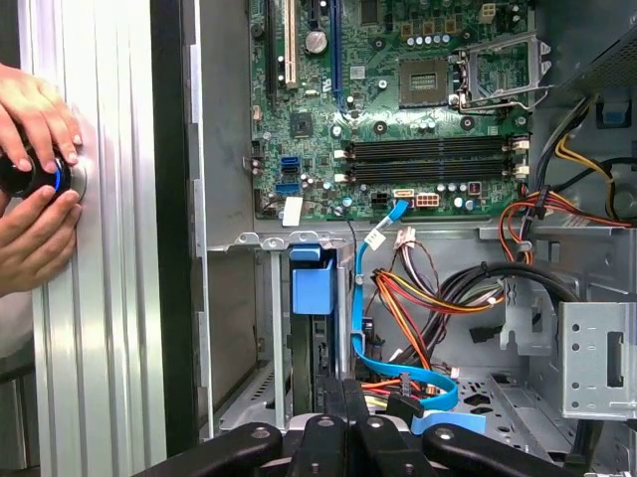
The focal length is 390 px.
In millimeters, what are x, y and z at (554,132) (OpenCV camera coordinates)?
(196, -93, 324)

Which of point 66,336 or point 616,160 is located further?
point 66,336

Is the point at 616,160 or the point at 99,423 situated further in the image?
the point at 99,423

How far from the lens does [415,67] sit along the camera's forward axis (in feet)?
1.131

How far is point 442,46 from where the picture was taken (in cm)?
34.1

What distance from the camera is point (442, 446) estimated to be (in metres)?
0.100

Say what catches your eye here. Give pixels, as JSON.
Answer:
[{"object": "thin blue ribbon cable", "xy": [360, 299]}]

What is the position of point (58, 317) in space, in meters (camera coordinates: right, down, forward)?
(-0.290, 0.082, 0.434)

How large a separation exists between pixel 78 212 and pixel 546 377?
0.474m

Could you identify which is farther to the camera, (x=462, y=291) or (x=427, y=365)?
(x=462, y=291)

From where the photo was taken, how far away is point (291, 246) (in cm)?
23.0

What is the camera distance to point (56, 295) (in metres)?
0.434

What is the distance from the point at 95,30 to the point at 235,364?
1.250 feet

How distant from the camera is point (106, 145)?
0.419 m

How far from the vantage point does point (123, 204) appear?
0.419 m

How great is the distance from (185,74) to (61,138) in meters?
0.255

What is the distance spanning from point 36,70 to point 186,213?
1.180 ft

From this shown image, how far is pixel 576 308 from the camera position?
0.198 m
